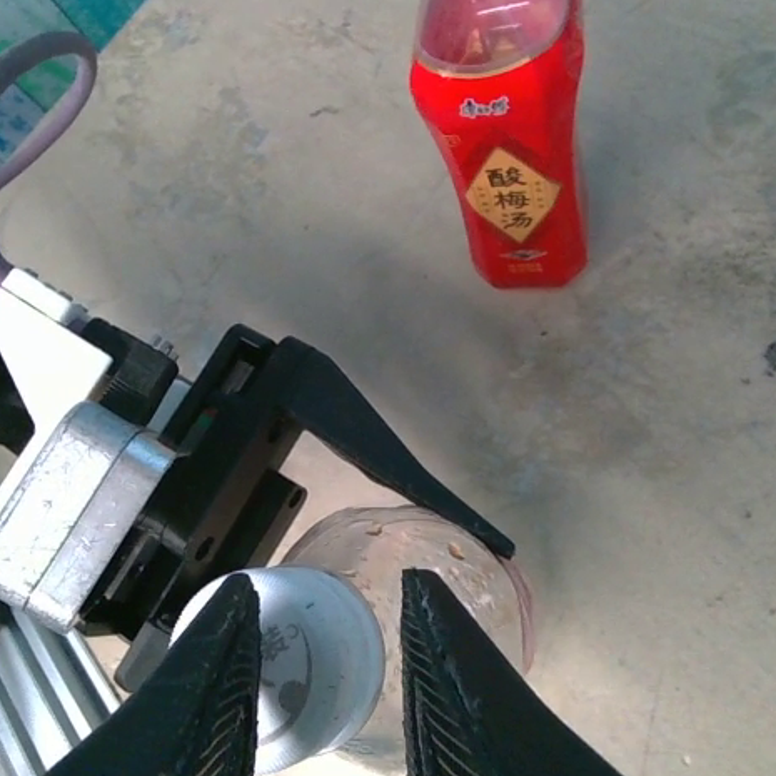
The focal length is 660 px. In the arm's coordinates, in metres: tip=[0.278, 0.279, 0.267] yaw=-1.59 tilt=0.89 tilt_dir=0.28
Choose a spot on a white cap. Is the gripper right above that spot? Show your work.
White cap: at (324, 650)
Where the gripper would land: (368, 608)
Offset right in the picture ≈ -0.007 m
Offset up in the picture ≈ -0.006 m
Picture right, in the arm's axes = (cos(yaw), sin(yaw)) = (cos(-1.59), sin(-1.59)) = (-0.019, -1.000)
Picture up, in the arm's axes = (-sin(yaw), cos(yaw)) = (1.000, -0.019)
Move = offset right · picture right + offset up · picture up = -0.007 · (-0.019, -1.000) + (-0.006) · (1.000, -0.019) = (-0.006, 0.007) m
Target = tip + move = (0.278, 0.279) + (-0.006, 0.007) = (0.272, 0.286) m
Length of the move = √((-0.006)² + 0.007²) = 0.009 m
Lined up (within 0.02 m)? 0.009 < 0.02, so yes
